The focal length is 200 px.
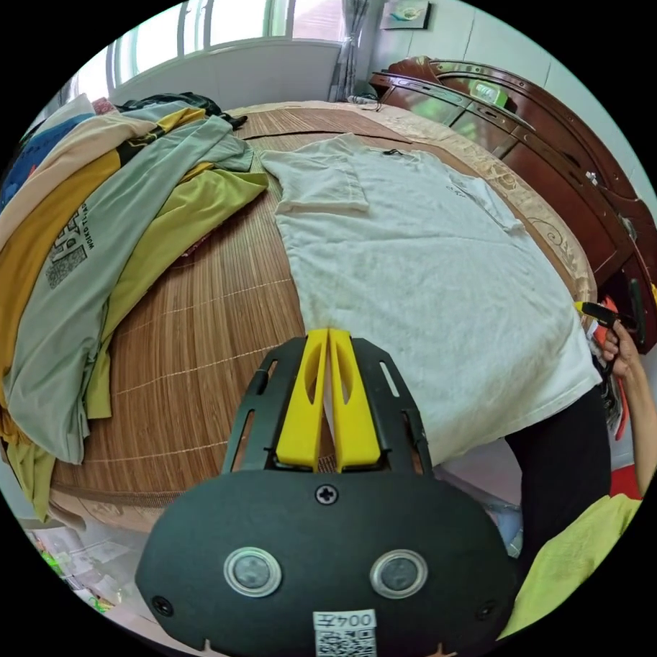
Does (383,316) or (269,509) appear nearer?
(269,509)

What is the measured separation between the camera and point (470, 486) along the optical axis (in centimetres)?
49.0

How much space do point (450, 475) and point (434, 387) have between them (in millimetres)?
790

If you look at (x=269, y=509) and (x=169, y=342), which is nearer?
(x=269, y=509)

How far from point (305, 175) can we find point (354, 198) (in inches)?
5.56

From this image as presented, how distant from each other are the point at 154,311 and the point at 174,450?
0.20 metres

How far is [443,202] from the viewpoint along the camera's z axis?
404 mm

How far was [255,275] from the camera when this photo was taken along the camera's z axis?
0.28 metres

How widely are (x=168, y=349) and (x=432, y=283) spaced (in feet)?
1.26

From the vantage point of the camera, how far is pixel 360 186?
0.38m

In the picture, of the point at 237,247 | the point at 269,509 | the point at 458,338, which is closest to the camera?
the point at 269,509

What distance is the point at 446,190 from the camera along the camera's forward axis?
46.1cm

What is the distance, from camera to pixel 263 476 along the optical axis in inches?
1.88

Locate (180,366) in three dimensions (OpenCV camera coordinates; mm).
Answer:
(-180, 45, 206)

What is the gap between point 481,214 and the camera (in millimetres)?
417

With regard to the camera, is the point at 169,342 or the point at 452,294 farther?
the point at 452,294

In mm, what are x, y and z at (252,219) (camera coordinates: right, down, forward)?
(-141, -202, 332)

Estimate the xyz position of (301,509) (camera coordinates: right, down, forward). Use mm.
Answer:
(-7, 48, 41)

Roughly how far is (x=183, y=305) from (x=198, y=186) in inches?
9.25

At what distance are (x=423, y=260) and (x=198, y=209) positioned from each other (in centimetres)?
39.4

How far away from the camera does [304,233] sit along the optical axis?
0.972 ft

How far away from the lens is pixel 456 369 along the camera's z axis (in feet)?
0.75

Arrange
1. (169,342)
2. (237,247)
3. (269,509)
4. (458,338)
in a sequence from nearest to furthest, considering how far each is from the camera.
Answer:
(269,509) → (169,342) → (458,338) → (237,247)
